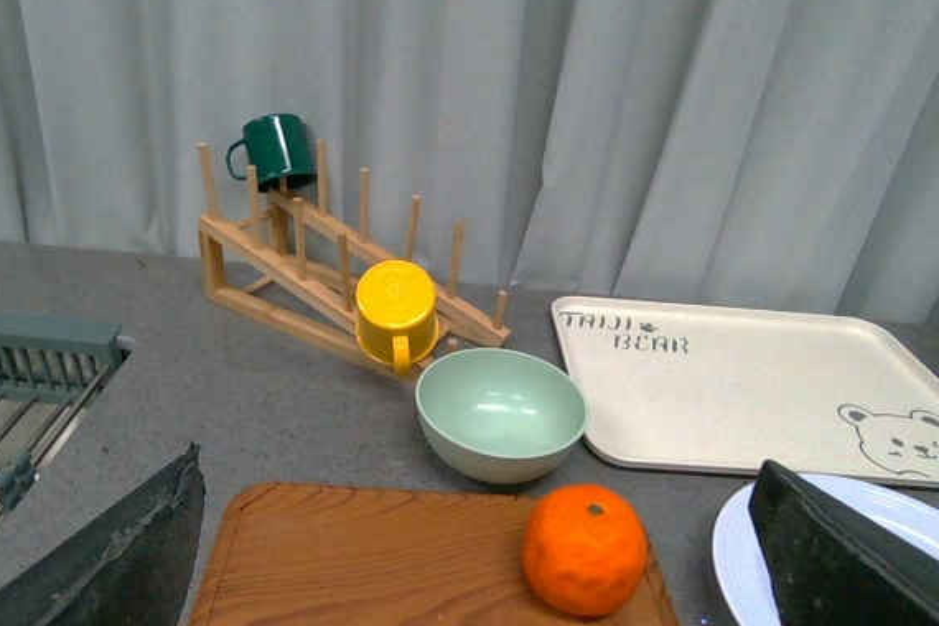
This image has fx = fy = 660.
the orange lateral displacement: 9.0cm right
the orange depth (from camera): 37.6cm
